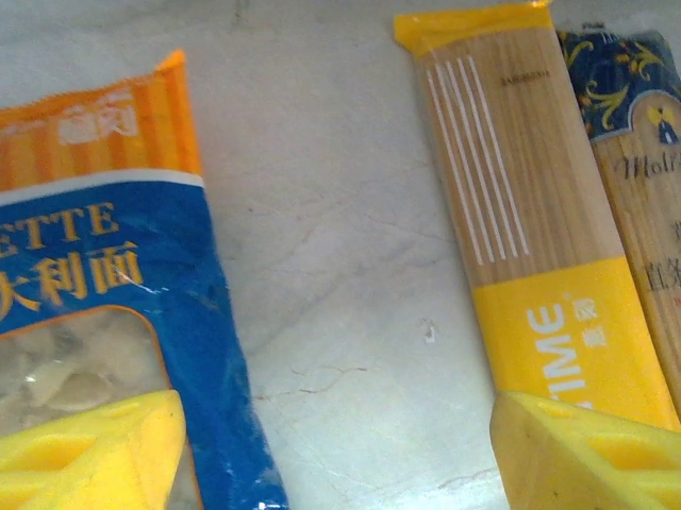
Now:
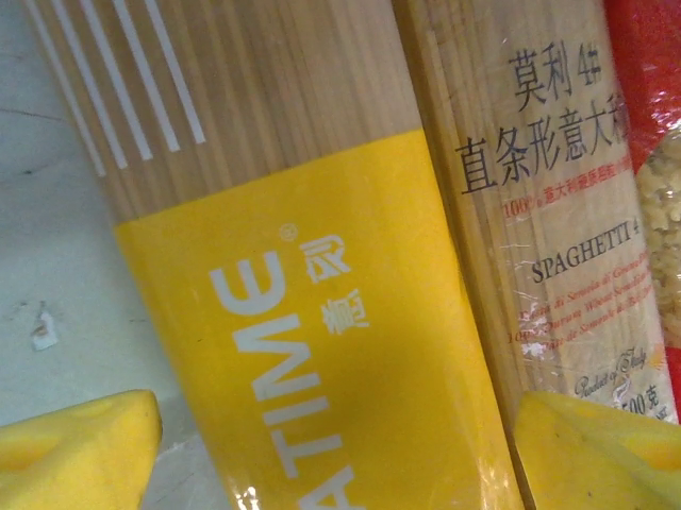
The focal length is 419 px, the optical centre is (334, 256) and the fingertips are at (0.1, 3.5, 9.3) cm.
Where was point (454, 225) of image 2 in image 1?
[642, 308]
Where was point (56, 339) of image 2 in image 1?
[434, 340]
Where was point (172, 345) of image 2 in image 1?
[501, 346]
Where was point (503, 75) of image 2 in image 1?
[667, 233]
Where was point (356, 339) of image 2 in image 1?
[599, 350]
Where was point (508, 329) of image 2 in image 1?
[675, 354]
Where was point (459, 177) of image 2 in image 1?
[645, 283]
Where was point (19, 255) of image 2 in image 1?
[425, 298]
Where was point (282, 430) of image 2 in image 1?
[558, 395]
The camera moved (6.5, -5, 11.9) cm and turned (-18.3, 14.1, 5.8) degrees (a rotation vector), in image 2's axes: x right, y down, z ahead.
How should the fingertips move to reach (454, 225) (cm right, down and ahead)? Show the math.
Match in image 1: (642, 308)
Lens distortion: small
Corrected for the turn = (642, 308) rotated by (18.3, -14.1, -5.8) degrees = (506, 151)
Parallax in y = 151 - 225 = -74 px
Pixels from centre = 151 - 256 = -105 px
Depth = (focal length × move down - pixels from centre × move ahead) / parallax = (419 × (-5) - (-105) × 11.9) / (-74) = (-2095 - (-1249.5)) / (-74) = -845.5 / (-74) = 11.4 cm
Right of the camera = (x - centre x) × depth / focal length = (454 - 334) × 11.4 / 419 = 3.3 cm
Down from the camera = (y - centre y) × depth / focal length = (225 - 256) × 11.4 / 419 = -0.8 cm
Offset = (right, down, depth) - fingertips = (3.3, -0.8, 11.4) - (0.1, 3.5, 9.3) = (3.2, -4.3, 2.1) cm
Between the fingers? no
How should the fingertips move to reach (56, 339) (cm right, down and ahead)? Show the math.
Match in image 1: (434, 340)
Lens distortion: small
Corrected for the turn = (434, 340) rotated by (18.3, -14.1, -5.8) degrees = (329, 199)
Parallax in x = 329 - 56 = 273 px
Pixels from centre = 329 - 334 = -5 px
Depth = (focal length × move right - pixels from centre × move ahead) / parallax = (419 × 6.5 - (-5) × 11.9) / 273 = (2723.5 - (-59.5)) / 273 = 2783 / 273 = 10.2 cm
Right of the camera = (x - centre x) × depth / focal length = (56 - 334) × 10.2 / 419 = -6.8 cm
Down from the camera = (y - centre y) × depth / focal length = (339 - 256) × 10.2 / 419 = 2.0 cm
Offset = (right, down, depth) - fingertips = (-6.8, 2.0, 10.2) - (0.1, 3.5, 9.3) = (-6.9, -1.5, 0.9) cm
Between the fingers? no
